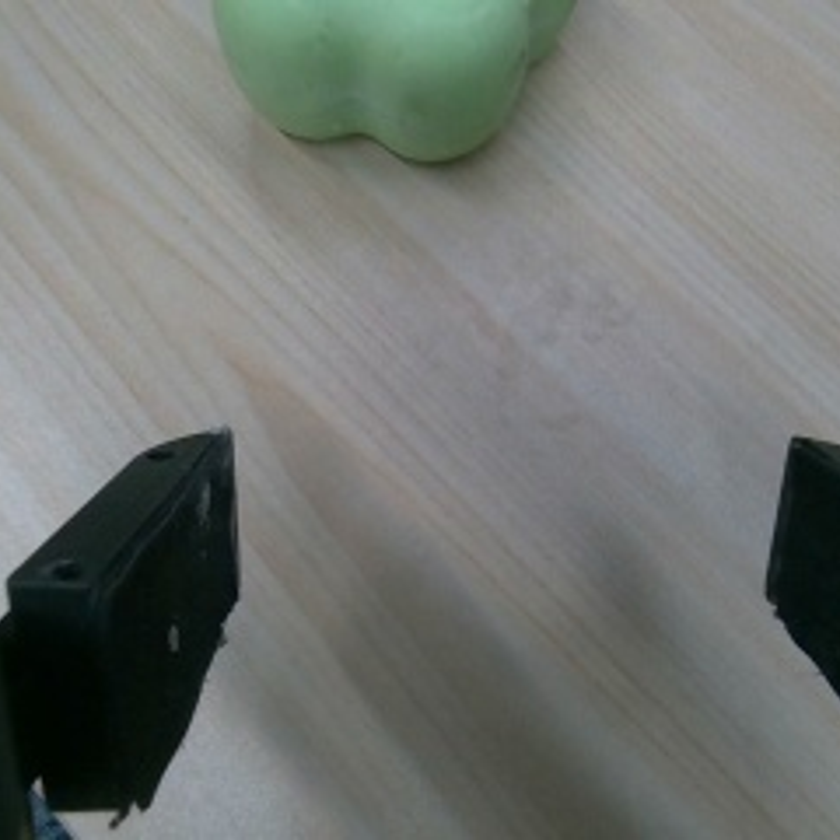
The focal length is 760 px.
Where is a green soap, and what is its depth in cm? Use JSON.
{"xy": [400, 71], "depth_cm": 11.5}
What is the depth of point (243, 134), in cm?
14.5
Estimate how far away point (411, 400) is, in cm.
13.4
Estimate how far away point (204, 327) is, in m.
0.136
